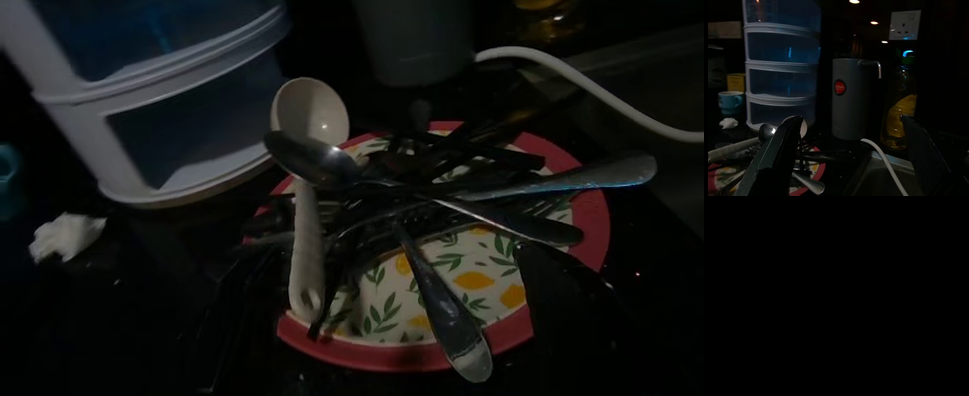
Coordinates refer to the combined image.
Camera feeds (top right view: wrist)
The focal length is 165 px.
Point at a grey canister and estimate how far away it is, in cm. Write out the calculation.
Location: (848, 98)
Edges: (855, 140), (857, 59)
Apparent span = √((857 - 855)² + (140 - 59)²) = 81 px
True span ≈ 23.8 cm
Distance from the camera = focal length × true span / apparent span = 165 × 23.8 / 81 = 48.5 cm
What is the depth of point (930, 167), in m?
0.074
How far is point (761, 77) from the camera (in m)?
0.526
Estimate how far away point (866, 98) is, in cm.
48.2
